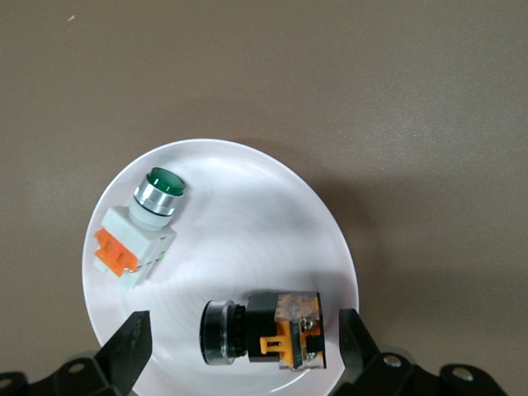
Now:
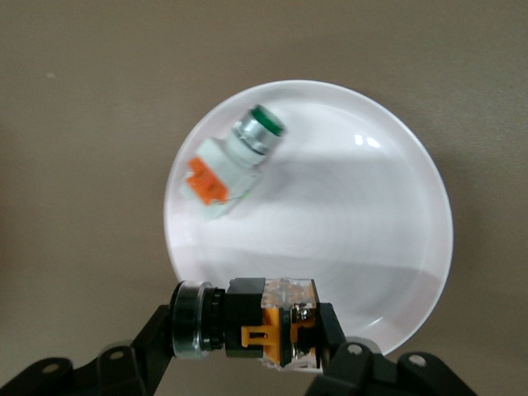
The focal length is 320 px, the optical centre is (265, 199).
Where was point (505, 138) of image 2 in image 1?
[387, 167]
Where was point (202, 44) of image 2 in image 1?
[101, 113]
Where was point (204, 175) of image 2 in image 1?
[110, 246]
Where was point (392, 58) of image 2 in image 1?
[274, 107]
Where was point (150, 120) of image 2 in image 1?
[61, 193]
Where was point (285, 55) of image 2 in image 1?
[179, 115]
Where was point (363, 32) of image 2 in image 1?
[245, 86]
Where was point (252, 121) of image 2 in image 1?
[149, 186]
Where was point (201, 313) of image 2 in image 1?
moved
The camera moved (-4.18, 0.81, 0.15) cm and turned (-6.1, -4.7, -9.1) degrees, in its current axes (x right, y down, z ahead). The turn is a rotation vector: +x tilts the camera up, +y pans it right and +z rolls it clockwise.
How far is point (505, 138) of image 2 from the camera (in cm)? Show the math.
Match in image 1: (387, 167)
Lens distortion: small
Without the rotation = (387, 167) rotated by (6.1, 4.7, 9.1) degrees = (426, 153)
Parallax in x = 426 - 505 = -79 px
Pixels from centre = 426 - 265 = 161 px
Depth = (focal length * move right - pixels from centre * move ahead) / parallax = (320 * (-4.18) - 161 * 0.15) / (-79) = (-1337.6 - 24.15) / (-79) = -1361.75 / (-79) = 17.2 cm
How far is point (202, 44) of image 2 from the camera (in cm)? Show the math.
Match in image 1: (101, 113)
Lens distortion: small
Without the rotation = (101, 113) rotated by (6.1, 4.7, 9.1) degrees = (145, 56)
Parallax in x = 145 - 202 = -57 px
Pixels from centre = 145 - 265 = -120 px
Depth = (focal length * move right - pixels from centre * move ahead) / parallax = (320 * (-4.18) - (-120) * 0.15) / (-57) = (-1337.6 - (-18)) / (-57) = -1319.6 / (-57) = 23.2 cm
